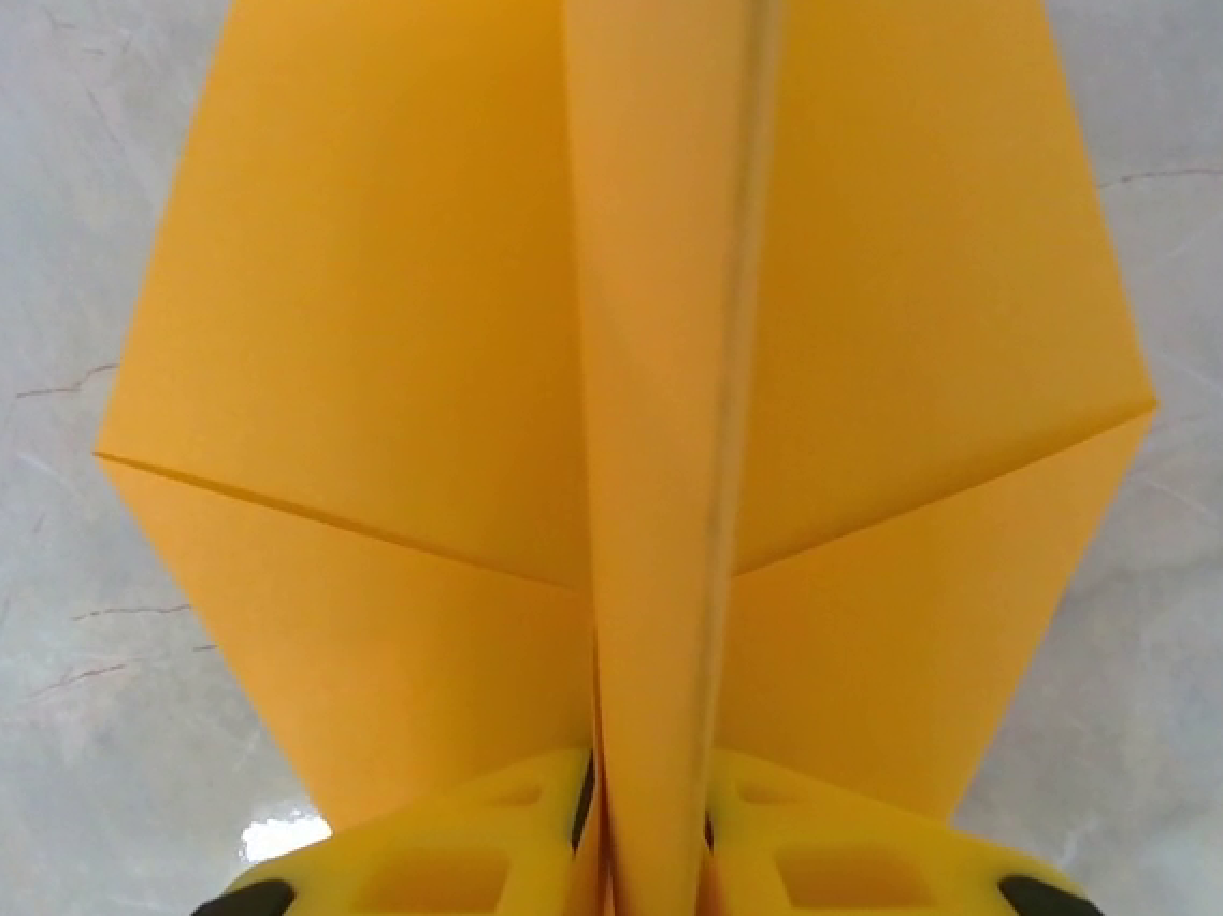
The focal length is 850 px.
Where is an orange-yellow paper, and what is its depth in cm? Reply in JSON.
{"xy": [476, 366], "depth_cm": 8.0}
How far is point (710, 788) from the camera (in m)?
0.078
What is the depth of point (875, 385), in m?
0.077
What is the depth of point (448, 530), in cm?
8.3
